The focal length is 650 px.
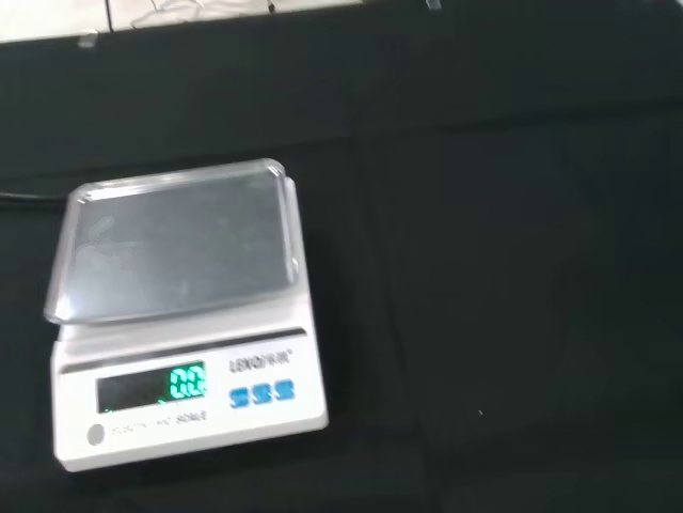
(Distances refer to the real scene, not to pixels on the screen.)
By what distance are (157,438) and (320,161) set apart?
0.353 m

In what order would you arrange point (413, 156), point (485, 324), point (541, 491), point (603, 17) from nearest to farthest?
1. point (541, 491)
2. point (485, 324)
3. point (413, 156)
4. point (603, 17)

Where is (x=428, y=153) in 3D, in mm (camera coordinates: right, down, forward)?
(90, -112, 701)

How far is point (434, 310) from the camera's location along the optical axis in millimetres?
548

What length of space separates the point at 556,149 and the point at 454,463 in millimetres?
384

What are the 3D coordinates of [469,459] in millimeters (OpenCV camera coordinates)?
(86, 140, 454)

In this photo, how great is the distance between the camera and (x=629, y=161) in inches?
26.48

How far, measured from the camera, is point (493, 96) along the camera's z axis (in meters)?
0.772

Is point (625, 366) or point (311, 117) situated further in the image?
point (311, 117)

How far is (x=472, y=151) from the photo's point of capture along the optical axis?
0.701 m

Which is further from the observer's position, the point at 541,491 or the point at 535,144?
the point at 535,144

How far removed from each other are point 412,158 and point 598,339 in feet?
0.908

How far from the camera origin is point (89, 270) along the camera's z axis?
19.93 inches

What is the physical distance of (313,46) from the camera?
87.5 cm

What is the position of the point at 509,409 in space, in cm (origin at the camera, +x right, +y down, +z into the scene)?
(12.1, 11.2, 47.9)

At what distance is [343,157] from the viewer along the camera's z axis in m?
0.703

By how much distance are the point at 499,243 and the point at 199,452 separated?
318mm

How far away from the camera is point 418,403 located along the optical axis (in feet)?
1.596

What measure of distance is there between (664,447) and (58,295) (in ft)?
1.460

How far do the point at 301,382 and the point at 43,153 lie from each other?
45.4cm

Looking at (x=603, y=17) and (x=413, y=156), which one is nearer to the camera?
(x=413, y=156)

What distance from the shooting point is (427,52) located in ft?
2.792

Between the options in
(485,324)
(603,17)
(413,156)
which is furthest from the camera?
(603,17)
